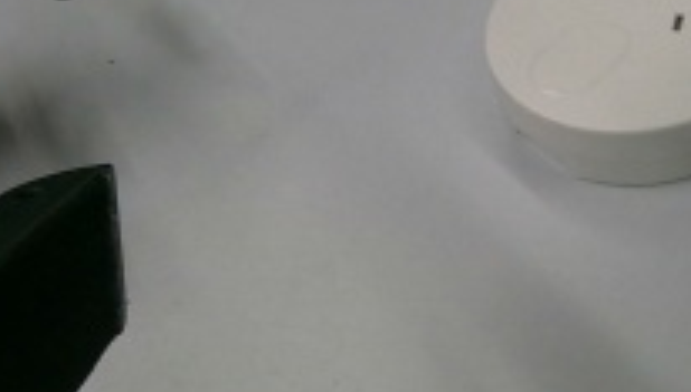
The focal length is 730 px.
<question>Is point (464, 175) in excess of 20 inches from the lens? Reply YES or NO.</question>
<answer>NO</answer>
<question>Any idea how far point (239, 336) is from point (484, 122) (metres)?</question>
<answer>0.117</answer>
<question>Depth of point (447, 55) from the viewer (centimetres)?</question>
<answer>29.5</answer>
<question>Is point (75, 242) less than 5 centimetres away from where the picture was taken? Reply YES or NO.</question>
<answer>NO</answer>
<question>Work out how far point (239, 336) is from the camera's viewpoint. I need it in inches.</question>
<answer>10.3</answer>
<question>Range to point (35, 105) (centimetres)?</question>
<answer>39.0</answer>
